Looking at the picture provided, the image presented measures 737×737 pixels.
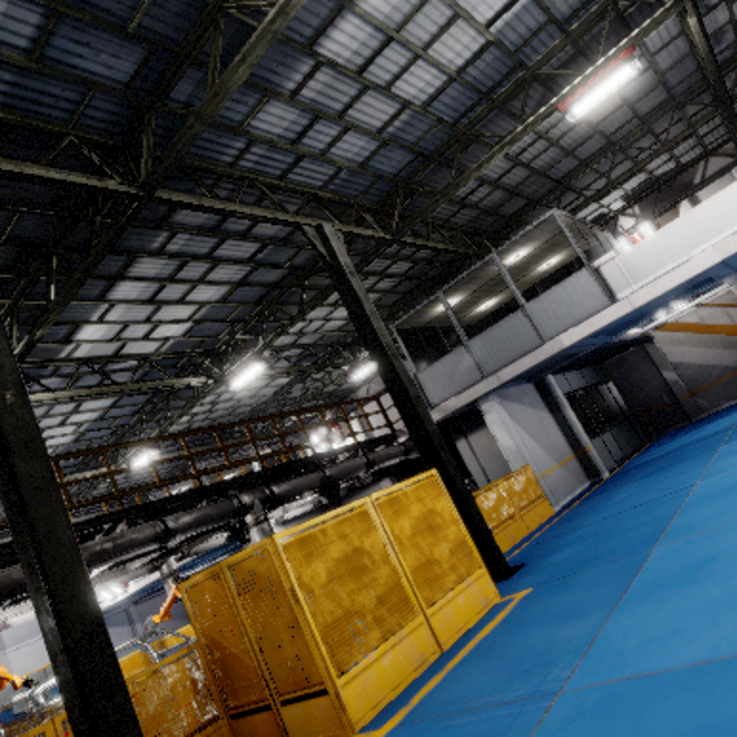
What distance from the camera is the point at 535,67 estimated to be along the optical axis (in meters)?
13.6

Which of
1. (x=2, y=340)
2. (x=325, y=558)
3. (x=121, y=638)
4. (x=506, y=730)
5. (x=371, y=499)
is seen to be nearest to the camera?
(x=506, y=730)

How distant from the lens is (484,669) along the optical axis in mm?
6720

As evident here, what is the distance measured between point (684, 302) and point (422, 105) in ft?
39.7

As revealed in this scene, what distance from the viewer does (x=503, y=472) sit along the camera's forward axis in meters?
22.3

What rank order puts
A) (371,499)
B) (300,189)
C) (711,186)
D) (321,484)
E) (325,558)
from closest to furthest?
(325,558)
(371,499)
(300,189)
(321,484)
(711,186)

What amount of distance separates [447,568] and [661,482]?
7.17m

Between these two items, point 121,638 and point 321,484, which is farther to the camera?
point 121,638

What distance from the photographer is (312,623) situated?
6813 millimetres

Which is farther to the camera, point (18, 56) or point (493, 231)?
point (493, 231)

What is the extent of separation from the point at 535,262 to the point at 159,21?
14.9 metres

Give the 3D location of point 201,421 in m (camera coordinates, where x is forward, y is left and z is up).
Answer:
(26.99, 7.58, -2.36)

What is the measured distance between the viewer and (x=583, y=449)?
20.7m

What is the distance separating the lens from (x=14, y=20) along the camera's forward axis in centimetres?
728

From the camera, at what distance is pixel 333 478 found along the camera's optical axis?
15.9 m

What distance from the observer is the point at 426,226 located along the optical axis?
18.4 m

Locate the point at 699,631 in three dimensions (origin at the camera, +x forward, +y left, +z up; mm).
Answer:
(5192, -2684, -2146)

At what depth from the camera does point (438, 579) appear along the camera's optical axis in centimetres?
890

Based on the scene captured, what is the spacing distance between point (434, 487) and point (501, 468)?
12.9 m

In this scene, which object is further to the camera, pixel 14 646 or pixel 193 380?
pixel 14 646

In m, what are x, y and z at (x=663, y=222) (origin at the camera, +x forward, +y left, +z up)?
(26.33, -12.14, 6.06)

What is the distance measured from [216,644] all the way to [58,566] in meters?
2.75

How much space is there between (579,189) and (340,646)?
64.9 feet
